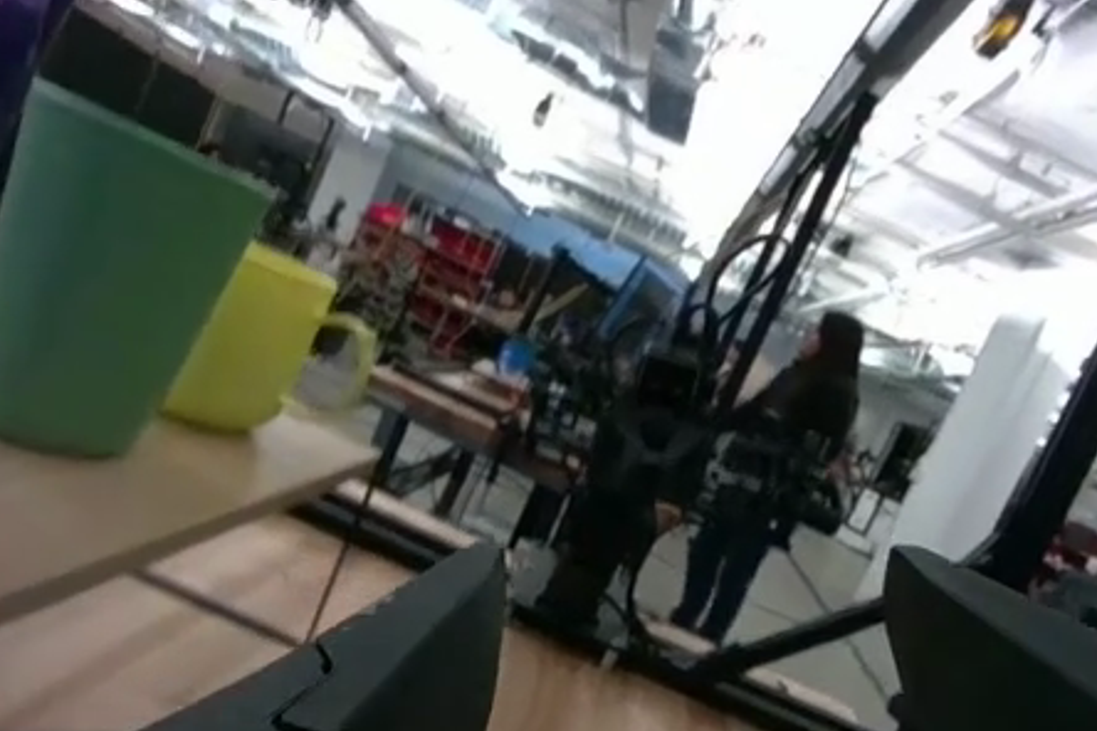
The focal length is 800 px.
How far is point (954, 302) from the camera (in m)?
5.16
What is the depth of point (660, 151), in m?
5.10
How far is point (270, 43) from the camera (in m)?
5.13
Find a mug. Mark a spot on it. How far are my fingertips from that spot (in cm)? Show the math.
Where the fingertips would meet: pixel (712, 586), depth: about 11.0 cm
Mug: pixel (245, 364), depth: about 39.4 cm
Forward = object depth - fingertip depth = 39.4 - 11.0 = 28.4 cm
Right of the fingertips: about -20.4 cm
Down from the fingertips: about -6.0 cm
Straight-line distance = sqrt(forward^2 + right^2 + down^2) = sqrt(28.4^2 + (-20.4)^2 + (-6.0)^2) = 35.5 cm
